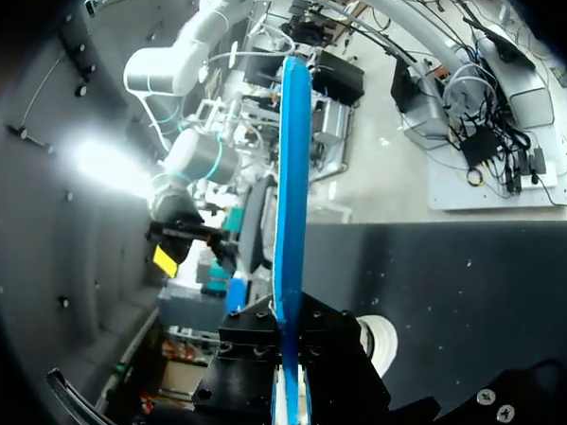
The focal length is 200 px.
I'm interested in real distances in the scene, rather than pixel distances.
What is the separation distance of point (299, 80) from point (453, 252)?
0.204 meters

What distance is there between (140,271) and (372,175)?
17.231 feet

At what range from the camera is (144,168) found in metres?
3.216

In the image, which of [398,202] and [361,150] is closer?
[398,202]

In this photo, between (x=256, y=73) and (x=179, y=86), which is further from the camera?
(x=256, y=73)

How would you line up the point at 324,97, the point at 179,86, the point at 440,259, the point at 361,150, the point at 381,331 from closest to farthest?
the point at 440,259, the point at 381,331, the point at 179,86, the point at 361,150, the point at 324,97

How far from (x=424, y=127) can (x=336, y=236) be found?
0.728 meters

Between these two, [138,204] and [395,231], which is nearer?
[395,231]

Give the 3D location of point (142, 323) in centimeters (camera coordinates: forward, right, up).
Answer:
(316.3, -322.7, -243.2)

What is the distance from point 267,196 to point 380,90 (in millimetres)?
1419

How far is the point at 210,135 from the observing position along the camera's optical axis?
1.349 feet

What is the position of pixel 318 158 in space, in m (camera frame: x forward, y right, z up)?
(2.265, 0.406, 0.634)

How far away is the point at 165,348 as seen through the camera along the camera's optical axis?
2836 mm

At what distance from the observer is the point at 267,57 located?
5.068 ft

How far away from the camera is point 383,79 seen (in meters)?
1.386

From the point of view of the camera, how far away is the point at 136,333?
277.8 centimetres

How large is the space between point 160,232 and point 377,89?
201.9 centimetres

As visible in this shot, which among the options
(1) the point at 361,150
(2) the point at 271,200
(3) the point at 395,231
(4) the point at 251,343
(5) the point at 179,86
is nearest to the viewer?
(4) the point at 251,343

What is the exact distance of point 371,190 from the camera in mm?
1376

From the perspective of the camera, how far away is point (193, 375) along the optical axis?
9.000 feet

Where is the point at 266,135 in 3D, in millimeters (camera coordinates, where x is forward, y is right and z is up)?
(3777, -342, 1527)

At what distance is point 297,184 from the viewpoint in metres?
0.070

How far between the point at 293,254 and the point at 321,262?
35.3 cm
